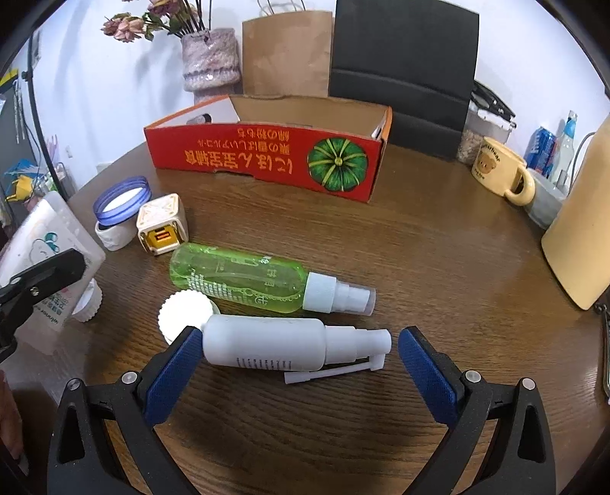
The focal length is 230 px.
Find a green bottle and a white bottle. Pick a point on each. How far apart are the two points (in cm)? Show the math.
Green bottle: at (259, 281), depth: about 12.7 cm
White bottle: at (280, 344), depth: about 10.4 cm
Gap in the image plane: about 3.1 cm
Depth gap = 12.7 - 10.4 = 2.3 cm
Distance = sqrt(gap in the image plane^2 + depth gap^2) = sqrt(3.1^2 + 2.3^2) = 3.9 cm
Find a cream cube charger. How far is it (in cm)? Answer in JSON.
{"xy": [162, 225], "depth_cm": 15.8}
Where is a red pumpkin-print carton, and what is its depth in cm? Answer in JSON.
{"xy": [325, 145], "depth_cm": 19.4}
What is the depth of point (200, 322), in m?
0.117
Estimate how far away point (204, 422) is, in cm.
9.5
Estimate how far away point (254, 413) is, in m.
0.102
